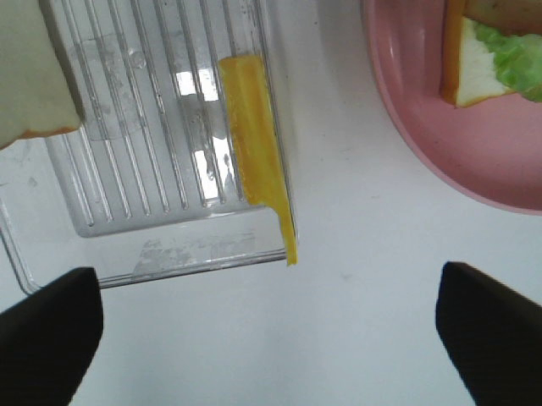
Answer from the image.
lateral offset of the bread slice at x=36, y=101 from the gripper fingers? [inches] Left: 4.0 inches
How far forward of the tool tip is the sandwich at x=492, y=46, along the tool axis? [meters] 0.100 meters
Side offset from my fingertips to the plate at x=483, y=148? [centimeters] Right: 11.9 centimeters
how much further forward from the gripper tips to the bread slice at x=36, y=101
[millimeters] 88 millimeters
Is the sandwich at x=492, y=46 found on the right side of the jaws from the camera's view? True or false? True
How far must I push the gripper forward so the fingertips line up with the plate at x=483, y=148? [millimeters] 119 millimeters
